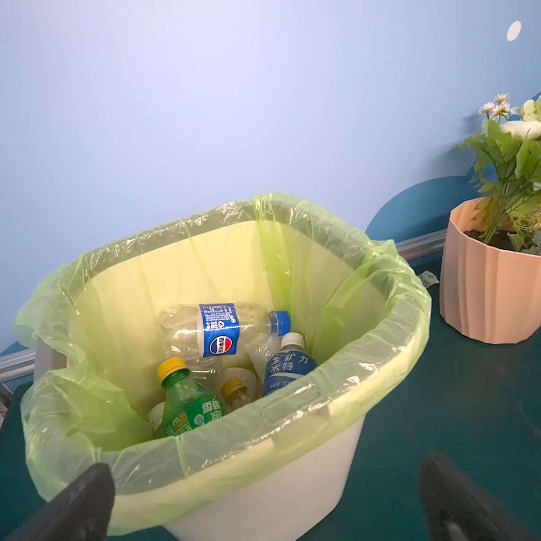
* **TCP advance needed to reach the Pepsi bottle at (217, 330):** 22.7 centimetres
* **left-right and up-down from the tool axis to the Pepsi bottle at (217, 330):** 4.4 centimetres left / 9.6 centimetres down
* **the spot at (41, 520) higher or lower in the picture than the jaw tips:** lower
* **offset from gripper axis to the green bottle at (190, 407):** 6.2 centimetres left / 12.7 centimetres down
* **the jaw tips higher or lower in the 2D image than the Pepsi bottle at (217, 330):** lower
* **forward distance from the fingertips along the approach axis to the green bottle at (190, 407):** 15.2 centimetres
